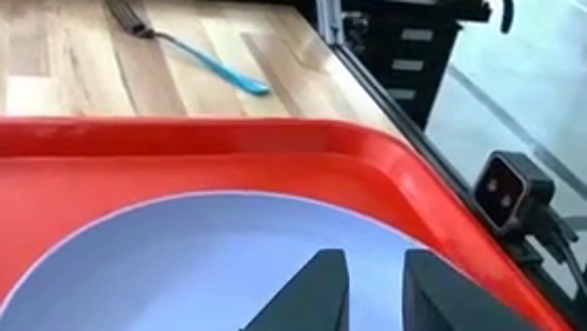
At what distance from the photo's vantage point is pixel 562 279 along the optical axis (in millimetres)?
653

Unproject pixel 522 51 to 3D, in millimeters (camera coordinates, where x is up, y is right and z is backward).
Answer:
(576, 1164, -3412)

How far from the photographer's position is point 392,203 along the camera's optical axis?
1.614ft

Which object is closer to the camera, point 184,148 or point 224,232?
point 224,232

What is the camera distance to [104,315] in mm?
338

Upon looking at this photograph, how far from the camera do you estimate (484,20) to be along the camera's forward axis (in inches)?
35.96

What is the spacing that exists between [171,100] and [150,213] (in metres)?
0.205

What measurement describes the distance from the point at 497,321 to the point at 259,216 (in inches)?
12.95

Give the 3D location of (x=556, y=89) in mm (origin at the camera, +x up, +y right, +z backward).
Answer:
(347, 1206, -3074)

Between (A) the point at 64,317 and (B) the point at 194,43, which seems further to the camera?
(B) the point at 194,43

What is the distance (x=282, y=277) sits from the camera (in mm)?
389

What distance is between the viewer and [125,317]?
34.5cm

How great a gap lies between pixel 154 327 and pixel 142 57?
0.337 m

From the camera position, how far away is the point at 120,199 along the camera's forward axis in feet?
1.439

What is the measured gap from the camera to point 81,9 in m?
0.689

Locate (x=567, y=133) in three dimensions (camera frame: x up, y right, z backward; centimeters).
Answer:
(12.7, 110.1, -269.6)

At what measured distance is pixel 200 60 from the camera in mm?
640

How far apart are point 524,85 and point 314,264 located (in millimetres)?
3129

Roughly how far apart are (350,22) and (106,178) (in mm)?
478

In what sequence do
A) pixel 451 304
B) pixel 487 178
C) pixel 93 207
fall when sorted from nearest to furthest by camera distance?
pixel 451 304, pixel 93 207, pixel 487 178

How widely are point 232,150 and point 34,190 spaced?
0.468ft

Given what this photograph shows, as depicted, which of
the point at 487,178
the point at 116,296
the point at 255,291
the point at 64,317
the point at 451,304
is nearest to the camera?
the point at 451,304

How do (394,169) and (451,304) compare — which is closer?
(451,304)
